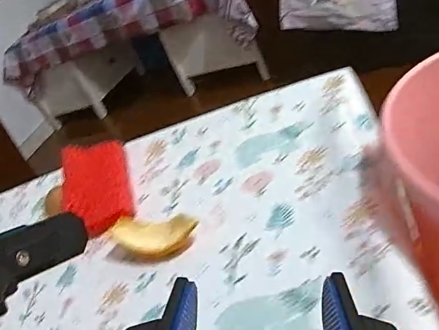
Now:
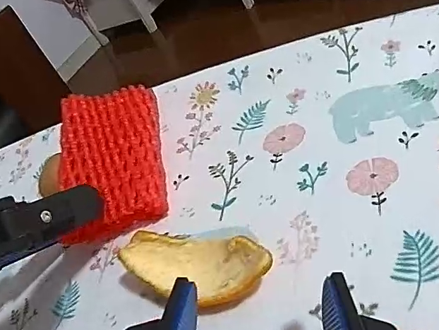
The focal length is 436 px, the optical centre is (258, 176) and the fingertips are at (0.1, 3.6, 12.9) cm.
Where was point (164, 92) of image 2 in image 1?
[130, 147]
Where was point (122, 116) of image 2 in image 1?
[103, 161]
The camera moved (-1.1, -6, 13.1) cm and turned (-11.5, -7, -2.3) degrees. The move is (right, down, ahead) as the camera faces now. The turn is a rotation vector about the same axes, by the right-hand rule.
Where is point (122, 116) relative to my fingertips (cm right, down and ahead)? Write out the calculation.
Same point in image 1: (103, 161)
Lens distortion: small
With the camera's turn undone = (103, 161) rotated by (11.5, 7, 2.3) degrees = (160, 68)
Disparity in y = 68 - 116 = -48 px
Pixels from centre = 68 - 176 = -108 px
Depth = (focal length * move down - pixels from centre * move ahead) / disparity = (436 * (-6) - (-108) * 13.1) / (-48) = (-2616 - (-1414.8)) / (-48) = -1201.2 / (-48) = 25.0 cm
Right of the camera: about -8.1 cm
Down from the camera: about -3.6 cm
From the fingertips = (right, down, depth) - fingertips = (-8.1, -3.6, 25.0) - (0.1, 3.6, 12.9) = (-8.2, -7.2, 12.1) cm
Is that point where the fingertips would close? no
